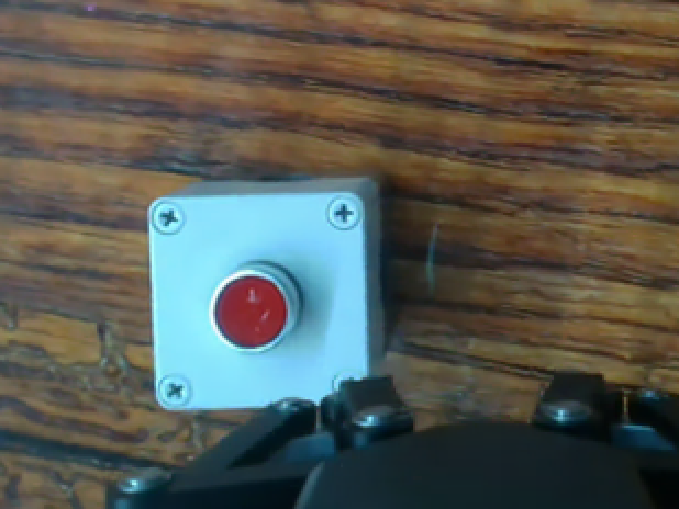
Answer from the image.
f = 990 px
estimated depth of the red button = 31.8 cm
